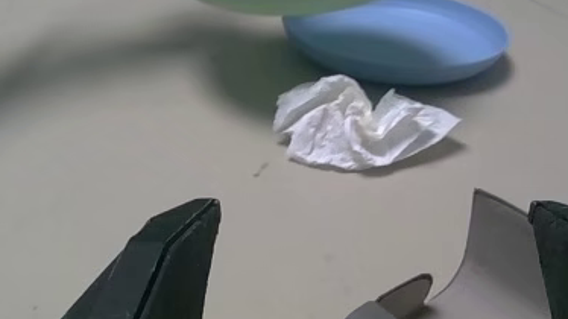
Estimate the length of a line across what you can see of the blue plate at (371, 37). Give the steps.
Real size ≈ 18.1 cm
Opposite edges: (290, 37), (508, 37)
Size in the image = 508 − 290 = 218 px
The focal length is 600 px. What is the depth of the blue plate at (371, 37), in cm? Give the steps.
Depth = focal length × real size ÷ size in the image = 600 × 18.1 ÷ 218 = 49.8 cm
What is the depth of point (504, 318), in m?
0.25
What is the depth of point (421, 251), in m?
0.29
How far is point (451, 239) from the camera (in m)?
0.30
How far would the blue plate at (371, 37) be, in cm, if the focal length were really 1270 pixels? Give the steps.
Depth = focal length × real size ÷ size in the image = 1270 × 18.1 ÷ 218 = 105.4 cm
